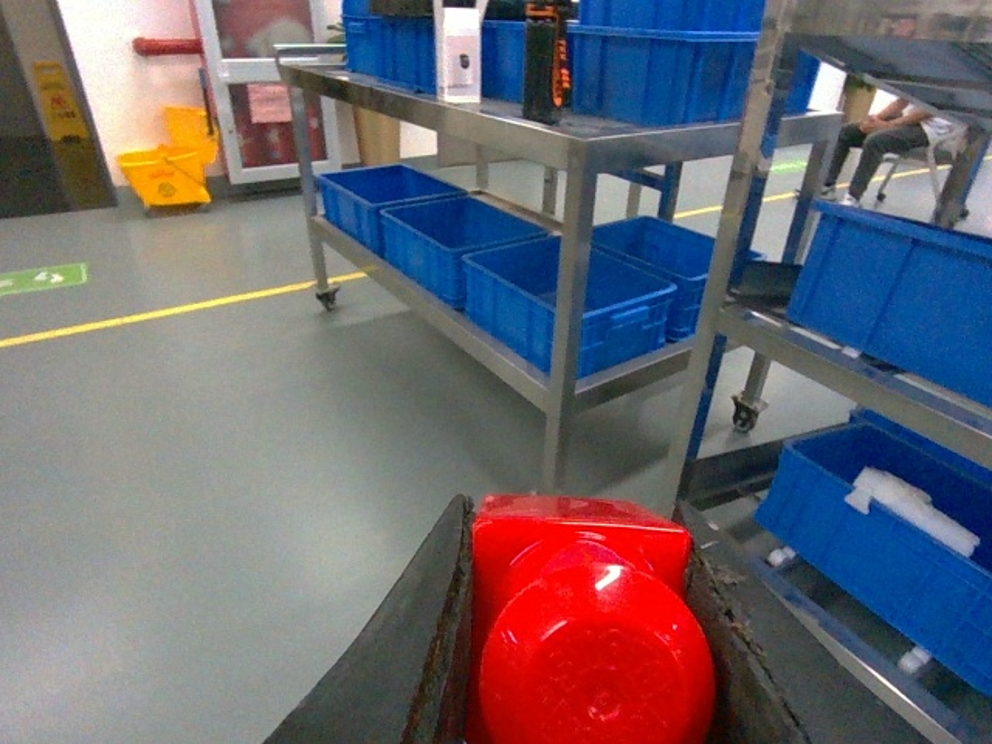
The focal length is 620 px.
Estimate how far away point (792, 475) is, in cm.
108.9
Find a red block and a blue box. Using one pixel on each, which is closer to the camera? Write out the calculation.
Red block: pixel (591, 651), depth ~ 6.8 cm
Blue box: pixel (896, 287), depth ~ 80.7 cm
Comparison: 6.8 < 80.7
Answer: red block
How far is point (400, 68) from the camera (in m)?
1.73
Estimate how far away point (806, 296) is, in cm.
91.6
